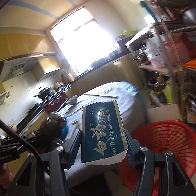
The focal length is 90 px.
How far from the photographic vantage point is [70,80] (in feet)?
7.400

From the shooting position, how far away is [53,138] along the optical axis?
0.165m

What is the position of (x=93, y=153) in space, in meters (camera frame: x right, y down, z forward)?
(-0.005, 0.059, 0.087)

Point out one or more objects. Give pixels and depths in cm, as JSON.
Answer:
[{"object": "cardboard box", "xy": [164, 113], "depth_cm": 41.5}, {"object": "blue toothpaste box", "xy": [102, 131], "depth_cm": 10.5}, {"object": "red basket", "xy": [174, 138], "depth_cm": 21.1}]

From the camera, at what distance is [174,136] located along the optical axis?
21.2 cm

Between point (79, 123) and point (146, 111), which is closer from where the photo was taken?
point (146, 111)

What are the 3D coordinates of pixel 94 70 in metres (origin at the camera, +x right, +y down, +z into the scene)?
(-0.063, -0.516, 1.717)

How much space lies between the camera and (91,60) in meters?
2.237

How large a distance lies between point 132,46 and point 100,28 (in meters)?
1.471

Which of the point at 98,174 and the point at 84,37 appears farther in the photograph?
the point at 84,37

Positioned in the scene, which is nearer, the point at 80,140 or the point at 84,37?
the point at 80,140

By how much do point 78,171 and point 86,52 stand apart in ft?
7.900

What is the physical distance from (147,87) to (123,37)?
3.796 ft

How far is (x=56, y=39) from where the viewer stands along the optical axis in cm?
201.7

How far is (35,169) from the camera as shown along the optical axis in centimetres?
4.2

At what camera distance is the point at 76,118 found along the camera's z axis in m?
0.519

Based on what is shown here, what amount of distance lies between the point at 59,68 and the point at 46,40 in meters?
0.966

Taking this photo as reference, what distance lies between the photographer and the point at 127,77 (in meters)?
1.641
